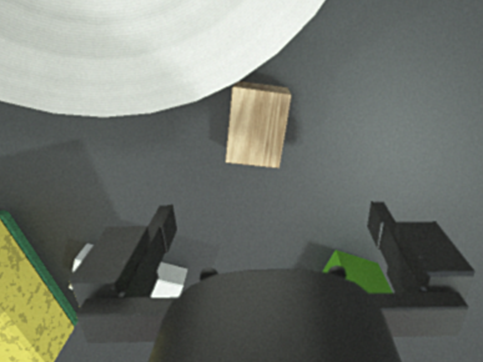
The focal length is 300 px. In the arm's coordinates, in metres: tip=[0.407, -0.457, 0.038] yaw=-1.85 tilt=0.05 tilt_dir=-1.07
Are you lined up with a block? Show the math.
Block: at (257, 124)
Spot straight below the gripper: (268, 164)
Offset right in the picture ≈ -0.006 m
Offset up in the picture ≈ 0.032 m
Picture right, in the arm's axes = (cos(yaw), sin(yaw)) = (cos(-1.85), sin(-1.85)) = (-0.276, -0.961)
Picture up, in the arm's axes = (-sin(yaw), cos(yaw)) = (0.961, -0.276)
Move = offset right × picture right + offset up × picture up = -0.006 × (-0.276, -0.961) + 0.032 × (0.961, -0.276) = (0.032, -0.003) m
Target = tip + move = (0.407, -0.457) + (0.032, -0.003) = (0.439, -0.460) m
Distance to move = √(0.032² + (-0.003)²) = 0.032 m
Lined up (within 0.02 m)? 0.032 ≥ 0.02, so no
